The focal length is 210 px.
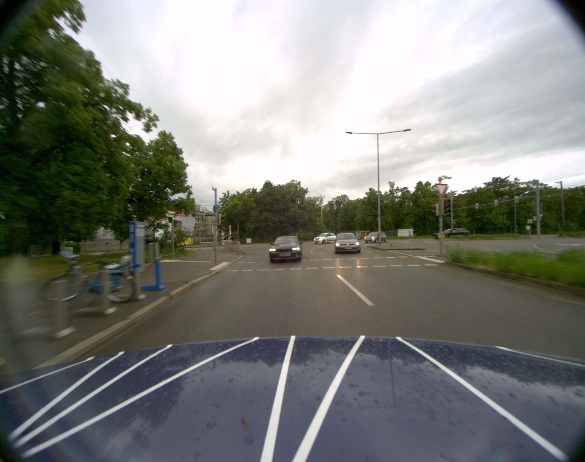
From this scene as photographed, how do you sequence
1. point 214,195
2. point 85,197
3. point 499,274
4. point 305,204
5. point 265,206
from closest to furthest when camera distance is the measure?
point 499,274
point 85,197
point 214,195
point 305,204
point 265,206

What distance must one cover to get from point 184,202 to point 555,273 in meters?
20.5

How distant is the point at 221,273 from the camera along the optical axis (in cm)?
905

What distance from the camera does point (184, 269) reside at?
942cm

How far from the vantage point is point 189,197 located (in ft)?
62.4

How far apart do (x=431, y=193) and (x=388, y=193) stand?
9.01 metres

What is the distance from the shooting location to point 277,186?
161 feet

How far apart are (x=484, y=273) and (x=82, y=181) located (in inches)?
601

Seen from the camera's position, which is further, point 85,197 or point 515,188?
point 515,188

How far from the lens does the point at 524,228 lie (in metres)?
47.5

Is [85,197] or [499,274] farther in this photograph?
[85,197]

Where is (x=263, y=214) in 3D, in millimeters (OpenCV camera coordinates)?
(-6550, -4117, 45313)

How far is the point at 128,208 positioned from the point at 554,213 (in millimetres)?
82709

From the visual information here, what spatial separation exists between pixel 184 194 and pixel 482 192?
199 ft

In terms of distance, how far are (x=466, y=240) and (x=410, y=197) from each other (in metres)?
19.8

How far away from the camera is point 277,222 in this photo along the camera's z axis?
4657cm

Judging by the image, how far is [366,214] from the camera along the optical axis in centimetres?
5100

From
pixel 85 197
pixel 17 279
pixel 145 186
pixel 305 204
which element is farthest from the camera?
pixel 305 204

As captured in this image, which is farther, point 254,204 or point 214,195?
point 254,204

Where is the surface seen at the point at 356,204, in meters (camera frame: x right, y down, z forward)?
(20.65, -9.44, 68.10)

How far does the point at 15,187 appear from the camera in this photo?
7.01 metres

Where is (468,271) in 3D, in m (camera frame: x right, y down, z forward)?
(6.21, 1.36, 7.27)

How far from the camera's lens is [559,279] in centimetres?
505
